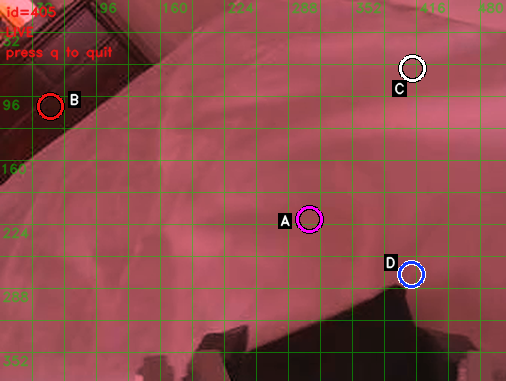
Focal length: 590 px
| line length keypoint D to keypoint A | 0.1 metres. |
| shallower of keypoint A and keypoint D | Keypoint D. |
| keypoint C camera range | 0.4 metres. |
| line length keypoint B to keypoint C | 2.7 metres. |
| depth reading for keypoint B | 2.9 metres. |
